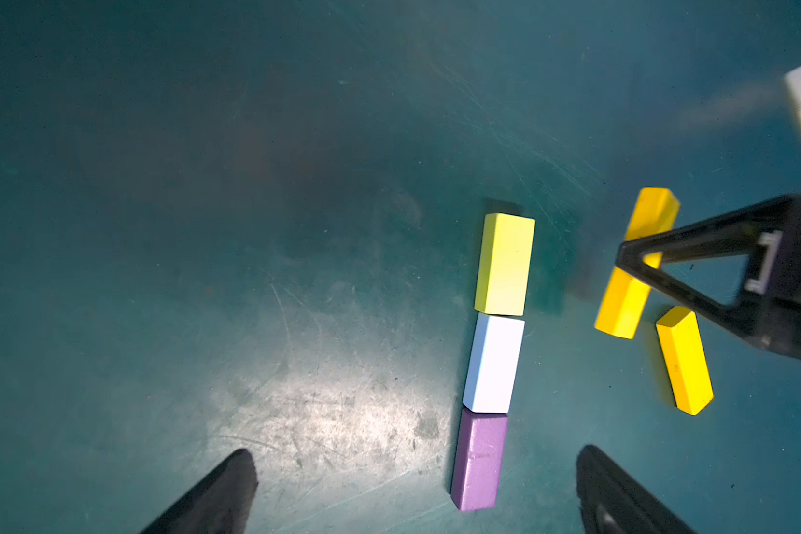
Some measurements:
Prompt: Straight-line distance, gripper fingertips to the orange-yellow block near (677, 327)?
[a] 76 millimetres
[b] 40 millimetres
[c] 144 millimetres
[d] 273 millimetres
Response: [d] 273 millimetres

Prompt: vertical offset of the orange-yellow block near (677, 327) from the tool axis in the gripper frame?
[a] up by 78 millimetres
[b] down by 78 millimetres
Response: [b] down by 78 millimetres

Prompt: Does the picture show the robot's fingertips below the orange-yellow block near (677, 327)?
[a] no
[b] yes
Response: [b] yes

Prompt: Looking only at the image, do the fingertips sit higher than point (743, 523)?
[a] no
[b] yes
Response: [b] yes

